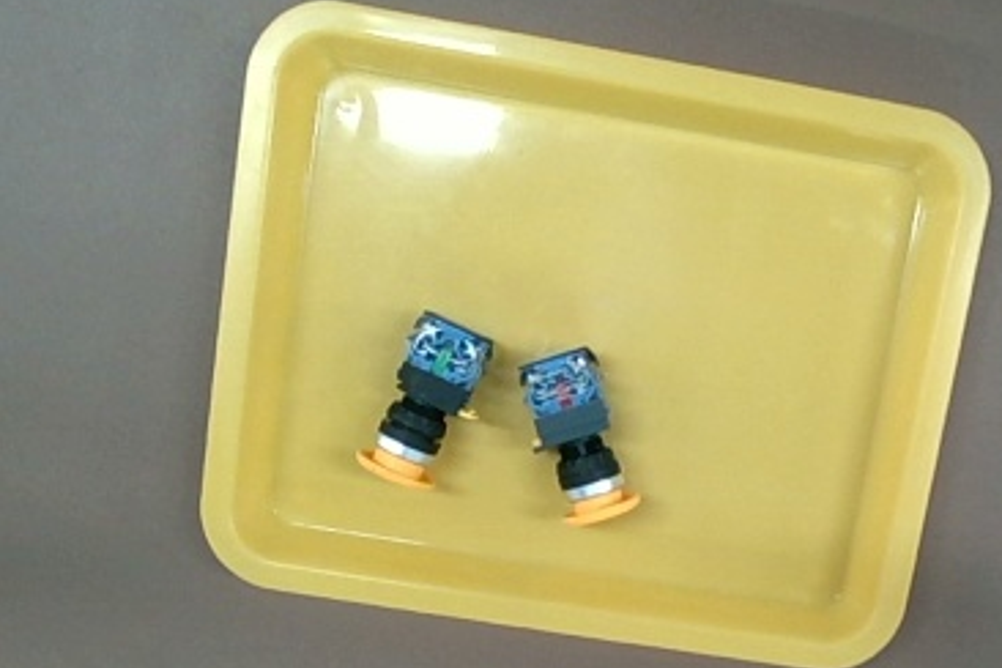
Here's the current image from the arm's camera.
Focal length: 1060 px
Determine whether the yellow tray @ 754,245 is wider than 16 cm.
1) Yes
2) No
1)
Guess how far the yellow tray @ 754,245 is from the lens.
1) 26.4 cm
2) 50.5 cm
2)
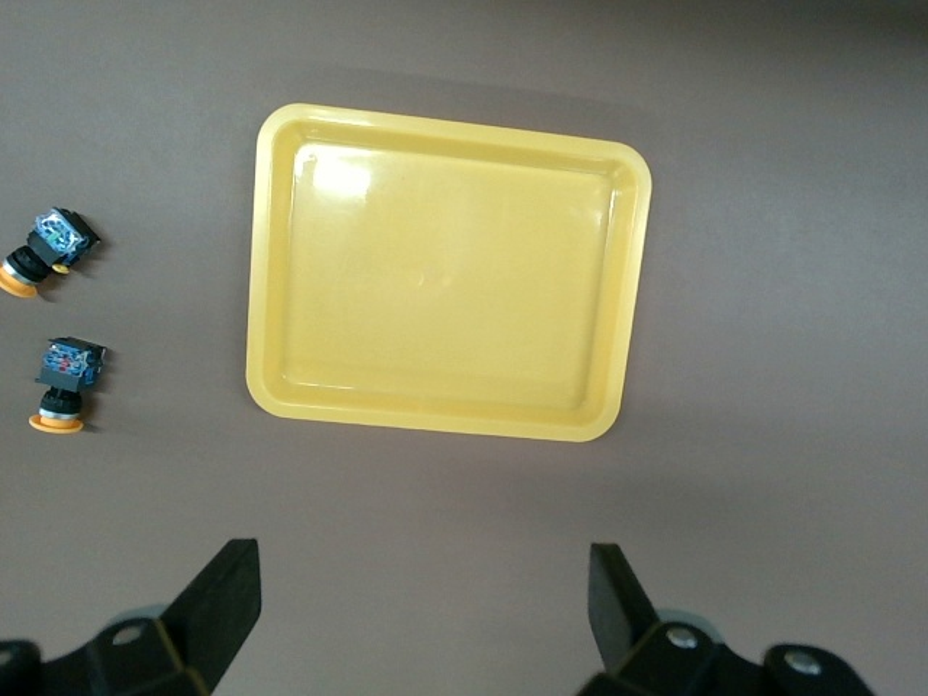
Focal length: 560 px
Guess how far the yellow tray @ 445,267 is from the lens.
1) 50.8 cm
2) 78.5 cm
1)
